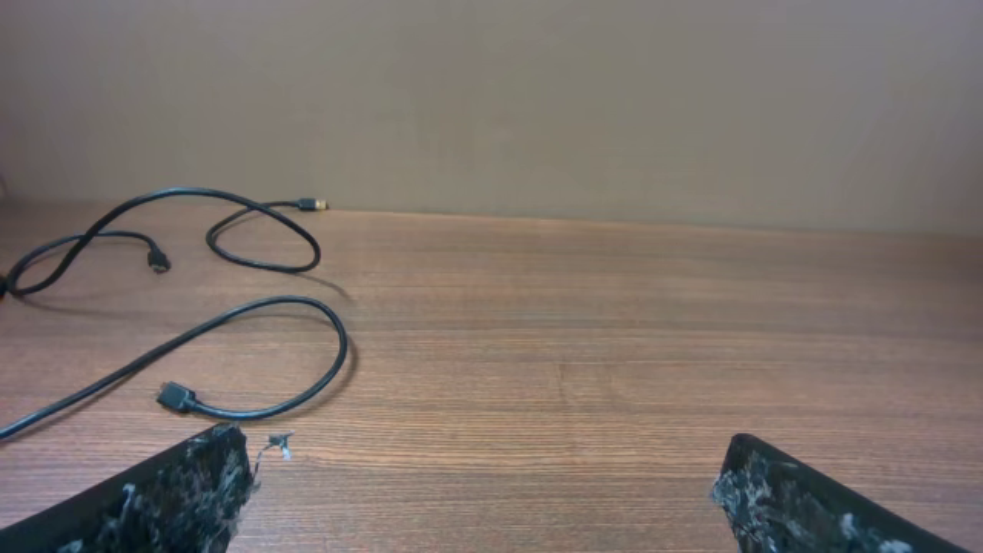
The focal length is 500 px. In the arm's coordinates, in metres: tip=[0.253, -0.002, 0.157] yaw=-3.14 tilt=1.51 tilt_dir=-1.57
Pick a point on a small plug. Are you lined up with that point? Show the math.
Small plug: pixel (175, 397)
Spot straight below the gripper: below the picture
Offset right in the picture ~ -0.200 m
Offset up in the picture ~ 0.174 m
Picture right, in the arm's axes = (cos(yaw), sin(yaw)) = (cos(-3.14), sin(-3.14)) = (-1.000, -0.002)
Picture up, in the arm's axes = (-sin(yaw), cos(yaw)) = (0.002, -1.000)
Move = offset right * picture right + offset up * picture up = -0.200 * (-1.000, -0.002) + 0.174 * (0.002, -1.000) = (0.200, -0.174) m
Target = tip + move = (0.253, -0.002) + (0.200, -0.174) = (0.453, -0.176) m
Length of the move = sqrt(0.200**2 + (-0.174)**2) = 0.265 m
Lined up (within 0.02 m)? 0.265 >= 0.02, so no
